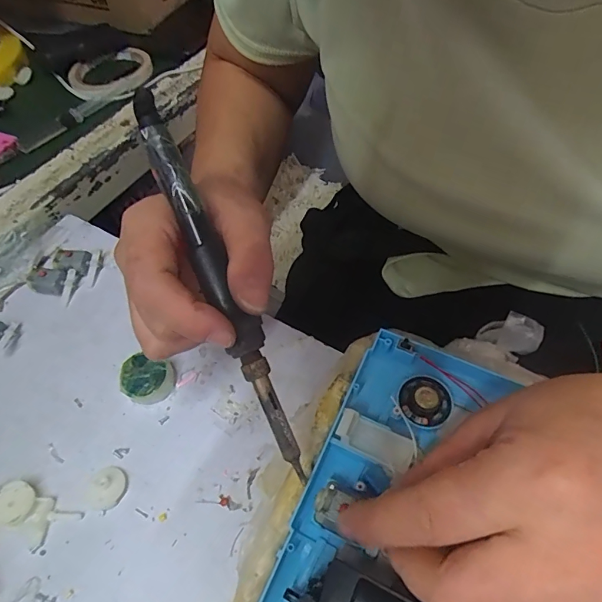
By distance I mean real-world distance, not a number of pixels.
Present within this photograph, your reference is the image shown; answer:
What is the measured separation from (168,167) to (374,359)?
153mm

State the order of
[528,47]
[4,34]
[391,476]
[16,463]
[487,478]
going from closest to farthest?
1. [487,478]
2. [528,47]
3. [391,476]
4. [16,463]
5. [4,34]

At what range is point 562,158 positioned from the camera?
20.4 cm

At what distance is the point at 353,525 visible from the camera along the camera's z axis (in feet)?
0.554

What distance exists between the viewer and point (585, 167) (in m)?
0.201

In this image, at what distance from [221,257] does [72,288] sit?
0.200 m

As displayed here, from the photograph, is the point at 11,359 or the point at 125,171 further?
the point at 125,171

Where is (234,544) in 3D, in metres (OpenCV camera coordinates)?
(-0.037, 0.136, 0.239)

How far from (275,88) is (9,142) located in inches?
11.11

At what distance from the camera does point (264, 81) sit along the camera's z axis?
380 millimetres

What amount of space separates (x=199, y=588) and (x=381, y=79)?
11.75 inches

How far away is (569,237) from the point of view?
0.230m

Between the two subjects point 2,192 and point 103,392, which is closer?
point 103,392

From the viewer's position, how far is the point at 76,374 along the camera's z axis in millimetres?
301

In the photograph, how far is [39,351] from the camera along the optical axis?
0.312m

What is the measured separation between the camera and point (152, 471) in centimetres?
26.2

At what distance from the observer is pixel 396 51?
229 millimetres

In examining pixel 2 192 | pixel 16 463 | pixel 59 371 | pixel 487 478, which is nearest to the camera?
pixel 487 478

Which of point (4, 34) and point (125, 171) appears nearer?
point (125, 171)

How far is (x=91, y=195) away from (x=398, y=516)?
0.403m

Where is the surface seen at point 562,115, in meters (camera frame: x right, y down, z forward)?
(0.119, -0.085, 0.195)

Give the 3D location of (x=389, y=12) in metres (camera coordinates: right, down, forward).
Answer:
(0.047, -0.152, 0.225)

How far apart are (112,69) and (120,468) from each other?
19.13 inches
